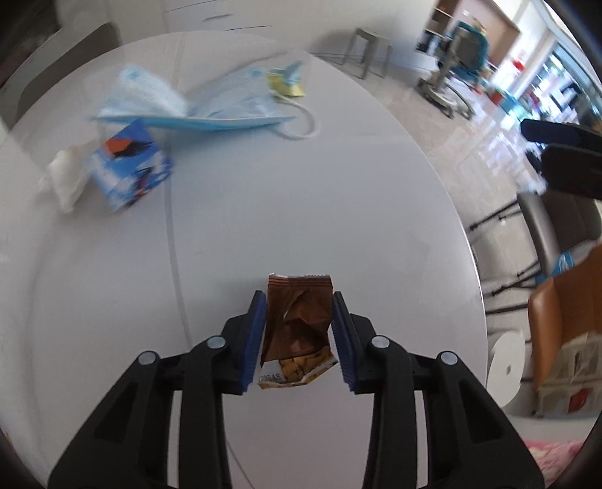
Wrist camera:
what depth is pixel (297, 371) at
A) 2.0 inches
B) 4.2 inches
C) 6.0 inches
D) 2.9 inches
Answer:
B) 4.2 inches
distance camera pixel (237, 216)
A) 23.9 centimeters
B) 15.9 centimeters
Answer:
B) 15.9 centimeters
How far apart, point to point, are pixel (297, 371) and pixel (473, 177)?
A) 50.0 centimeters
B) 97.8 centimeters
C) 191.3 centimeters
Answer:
C) 191.3 centimeters
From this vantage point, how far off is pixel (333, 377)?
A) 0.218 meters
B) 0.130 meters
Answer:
B) 0.130 meters
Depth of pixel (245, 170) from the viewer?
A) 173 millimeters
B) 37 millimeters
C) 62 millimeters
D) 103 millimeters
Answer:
A) 173 millimeters
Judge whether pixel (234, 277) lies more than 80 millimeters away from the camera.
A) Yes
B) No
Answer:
A) Yes
